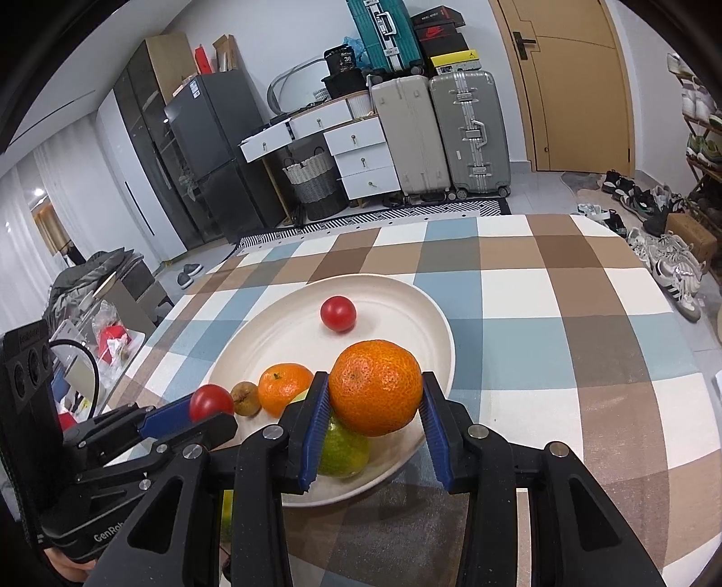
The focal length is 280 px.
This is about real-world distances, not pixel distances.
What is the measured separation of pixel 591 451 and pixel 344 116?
213.1 centimetres

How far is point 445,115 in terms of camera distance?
1.496m

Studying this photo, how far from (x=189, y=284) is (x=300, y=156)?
5.612 feet

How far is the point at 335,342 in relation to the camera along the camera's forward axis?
25.2cm

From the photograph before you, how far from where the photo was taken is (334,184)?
7.137 ft

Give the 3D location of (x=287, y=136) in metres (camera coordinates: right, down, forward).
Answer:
(-0.648, -1.313, 1.693)

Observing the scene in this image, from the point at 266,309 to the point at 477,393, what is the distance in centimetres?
22.0

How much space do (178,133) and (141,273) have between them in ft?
5.044

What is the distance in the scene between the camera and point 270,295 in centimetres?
36.5

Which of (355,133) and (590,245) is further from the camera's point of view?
(355,133)

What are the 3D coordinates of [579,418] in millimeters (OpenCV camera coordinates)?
(135, 70, 135)

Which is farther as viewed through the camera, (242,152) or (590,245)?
(242,152)

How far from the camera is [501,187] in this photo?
1.725 m

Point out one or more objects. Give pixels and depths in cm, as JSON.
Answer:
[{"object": "green citrus", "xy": [343, 449], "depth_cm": 12.7}, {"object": "orange mandarin", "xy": [376, 387], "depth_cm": 10.3}]

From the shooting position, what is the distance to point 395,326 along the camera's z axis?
0.240m

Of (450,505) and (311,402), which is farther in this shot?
(450,505)

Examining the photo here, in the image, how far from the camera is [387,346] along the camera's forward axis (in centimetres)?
11.7

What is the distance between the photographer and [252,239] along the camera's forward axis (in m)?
2.513
